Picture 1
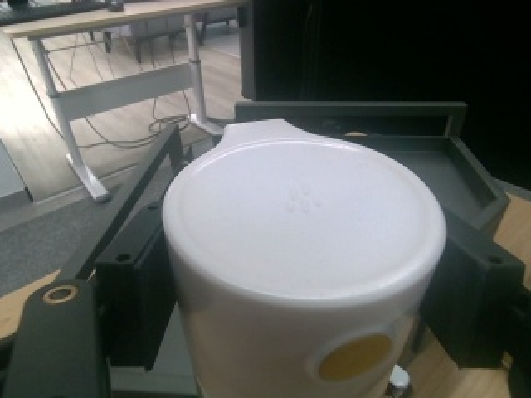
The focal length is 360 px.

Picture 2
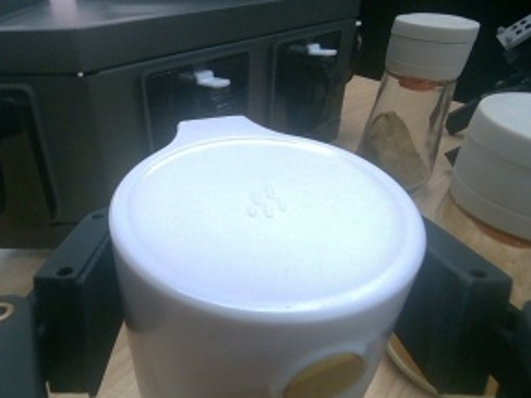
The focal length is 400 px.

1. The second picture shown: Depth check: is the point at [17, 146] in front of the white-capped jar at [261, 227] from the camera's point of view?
No
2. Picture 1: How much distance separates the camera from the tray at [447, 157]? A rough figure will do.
Roughly 37 centimeters from the viewpoint.
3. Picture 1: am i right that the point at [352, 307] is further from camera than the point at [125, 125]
No
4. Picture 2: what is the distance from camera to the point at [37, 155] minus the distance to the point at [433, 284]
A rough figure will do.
Approximately 13 centimeters.
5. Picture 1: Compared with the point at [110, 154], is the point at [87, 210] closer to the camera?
Yes
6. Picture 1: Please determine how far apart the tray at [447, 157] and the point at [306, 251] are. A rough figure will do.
About 36 centimeters apart.
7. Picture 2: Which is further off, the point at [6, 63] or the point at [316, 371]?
Probably the point at [6, 63].
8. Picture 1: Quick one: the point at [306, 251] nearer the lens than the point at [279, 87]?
Yes
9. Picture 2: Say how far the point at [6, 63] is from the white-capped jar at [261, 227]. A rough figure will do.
Close to 19 centimeters.
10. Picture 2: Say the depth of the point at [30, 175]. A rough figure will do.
That's 22 centimeters.
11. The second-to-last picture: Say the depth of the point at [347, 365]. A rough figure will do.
Estimated at 6 centimeters.
